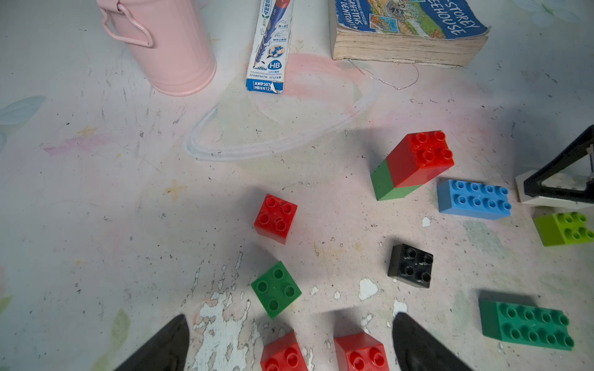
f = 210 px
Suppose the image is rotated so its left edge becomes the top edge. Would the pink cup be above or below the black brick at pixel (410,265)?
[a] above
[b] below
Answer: a
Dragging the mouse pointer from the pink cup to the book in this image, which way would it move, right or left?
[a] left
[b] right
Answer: b
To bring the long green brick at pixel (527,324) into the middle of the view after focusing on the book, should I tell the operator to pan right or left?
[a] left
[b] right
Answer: b
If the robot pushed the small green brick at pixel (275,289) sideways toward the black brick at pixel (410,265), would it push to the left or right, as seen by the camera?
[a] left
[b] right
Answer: b
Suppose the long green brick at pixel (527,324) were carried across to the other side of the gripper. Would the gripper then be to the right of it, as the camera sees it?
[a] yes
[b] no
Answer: a
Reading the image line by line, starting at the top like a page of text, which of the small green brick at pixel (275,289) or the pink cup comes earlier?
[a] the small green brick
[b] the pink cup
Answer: b
